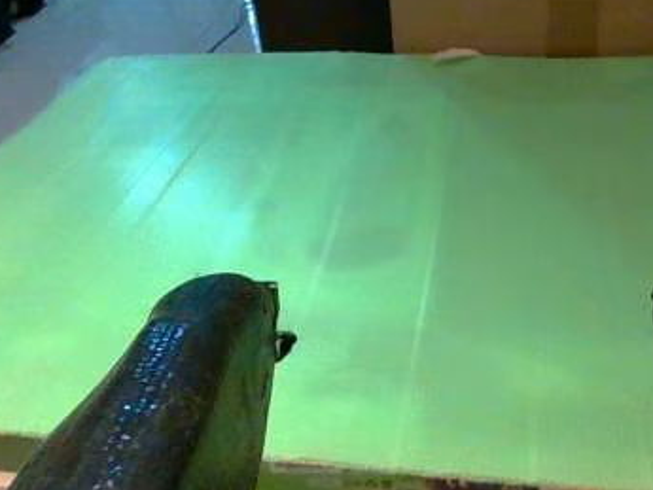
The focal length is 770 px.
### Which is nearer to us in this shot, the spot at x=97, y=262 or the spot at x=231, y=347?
The spot at x=231, y=347.

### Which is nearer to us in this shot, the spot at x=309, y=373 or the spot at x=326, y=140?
The spot at x=309, y=373.

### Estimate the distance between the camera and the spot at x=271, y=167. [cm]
54.3 cm.

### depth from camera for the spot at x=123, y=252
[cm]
47.5 cm.

